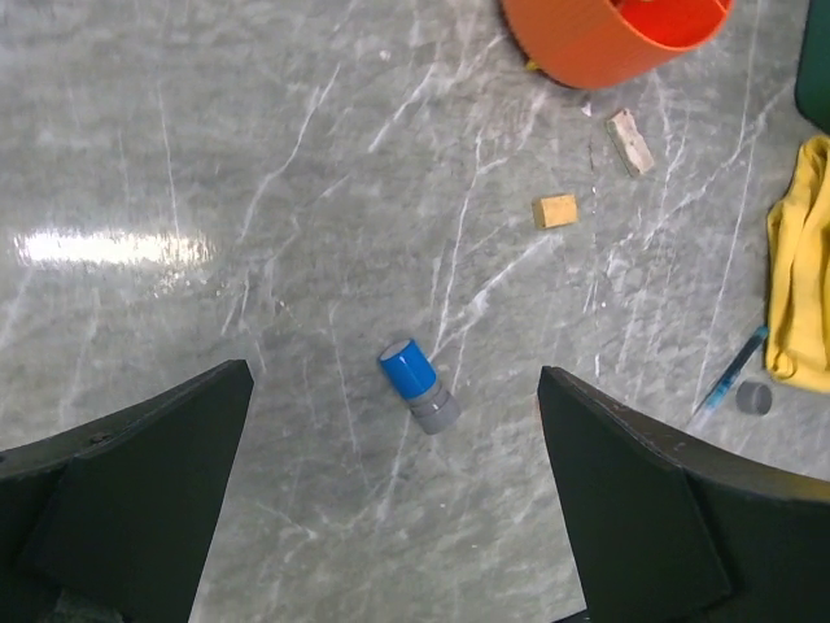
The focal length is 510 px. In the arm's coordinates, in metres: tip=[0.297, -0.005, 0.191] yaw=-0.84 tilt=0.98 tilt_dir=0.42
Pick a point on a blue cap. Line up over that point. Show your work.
Blue cap: pixel (410, 373)
Going straight down, the gripper lands at: (283, 351)
Gap right in the image ≈ 0.074 m
Gap up in the image ≈ -0.013 m
Image right, in the arm's axes = (cos(yaw), sin(yaw)) = (cos(-0.84), sin(-0.84)) = (0.667, -0.745)
Image up, in the arm's axes = (-sin(yaw), cos(yaw)) = (0.745, 0.667)
Move = gap right × image right + gap up × image up = 0.074 × (0.667, -0.745) + (-0.013) × (0.745, 0.667) = (0.040, -0.064) m
Goal = tip + move = (0.297, -0.005) + (0.040, -0.064) = (0.337, -0.069) m
Distance to move = √(0.040² + (-0.064)²) = 0.075 m
Lined up before moving (within 0.02 m)? 0.075 ≥ 0.02, so no
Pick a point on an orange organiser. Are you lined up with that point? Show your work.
Orange organiser: pixel (589, 44)
Going straight down, the gripper lands at: (283, 351)
Gap right in the image ≈ 0.177 m
Gap up in the image ≈ 0.202 m
Image right, in the arm's axes = (cos(yaw), sin(yaw)) = (cos(-0.84), sin(-0.84)) = (0.667, -0.745)
Image up, in the arm's axes = (-sin(yaw), cos(yaw)) = (0.745, 0.667)
Move = gap right × image right + gap up × image up = 0.177 × (0.667, -0.745) + 0.202 × (0.745, 0.667) = (0.269, 0.003) m
Goal = tip + move = (0.297, -0.005) + (0.269, 0.003) = (0.566, -0.002) m
Distance to move = √(0.269² + 0.003²) = 0.269 m
Lined up (within 0.02 m)? 0.269 ≥ 0.02, so no
